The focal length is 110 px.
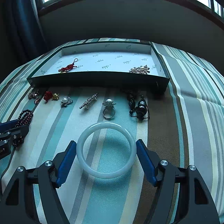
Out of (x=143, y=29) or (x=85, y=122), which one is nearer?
(x=85, y=122)

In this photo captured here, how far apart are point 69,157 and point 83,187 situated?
0.162 ft

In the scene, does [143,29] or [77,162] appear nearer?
[77,162]

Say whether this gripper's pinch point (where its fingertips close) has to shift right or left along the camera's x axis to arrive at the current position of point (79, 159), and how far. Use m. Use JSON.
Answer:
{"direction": "left", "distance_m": 0.030}

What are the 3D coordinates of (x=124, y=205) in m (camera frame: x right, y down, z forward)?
(0.016, 0.107, 0.086)

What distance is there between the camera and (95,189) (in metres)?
0.100

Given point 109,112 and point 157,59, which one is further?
point 157,59

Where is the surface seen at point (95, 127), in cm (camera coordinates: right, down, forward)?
(-2.0, 1.8, 12.4)

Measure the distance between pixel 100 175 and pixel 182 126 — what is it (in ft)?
0.462

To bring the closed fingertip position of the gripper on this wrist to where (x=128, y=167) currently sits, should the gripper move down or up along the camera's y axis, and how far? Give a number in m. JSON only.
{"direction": "down", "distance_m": 0.019}

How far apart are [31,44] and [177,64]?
0.992m

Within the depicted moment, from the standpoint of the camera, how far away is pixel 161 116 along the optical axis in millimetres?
156

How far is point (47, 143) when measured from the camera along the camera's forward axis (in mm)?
137

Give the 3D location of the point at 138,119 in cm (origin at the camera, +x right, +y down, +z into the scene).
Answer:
(4.0, 1.1, 15.7)

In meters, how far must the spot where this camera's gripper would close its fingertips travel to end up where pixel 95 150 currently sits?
0.017

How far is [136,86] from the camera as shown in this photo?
189 mm

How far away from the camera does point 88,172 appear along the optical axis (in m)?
0.099

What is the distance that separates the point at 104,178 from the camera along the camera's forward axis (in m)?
0.096

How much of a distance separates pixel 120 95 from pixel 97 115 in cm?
5.5

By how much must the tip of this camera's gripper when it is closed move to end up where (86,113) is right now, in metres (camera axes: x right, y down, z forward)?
(-0.035, -0.039, 0.040)

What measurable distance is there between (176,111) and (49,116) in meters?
0.227

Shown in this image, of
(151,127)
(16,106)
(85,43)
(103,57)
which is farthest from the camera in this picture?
(85,43)

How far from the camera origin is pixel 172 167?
6.6 cm

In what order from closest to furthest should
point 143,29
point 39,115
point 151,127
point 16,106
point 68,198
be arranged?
point 68,198
point 151,127
point 39,115
point 16,106
point 143,29

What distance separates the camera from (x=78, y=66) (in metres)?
0.265

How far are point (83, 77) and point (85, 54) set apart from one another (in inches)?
7.62

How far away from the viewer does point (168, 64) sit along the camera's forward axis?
0.863 feet
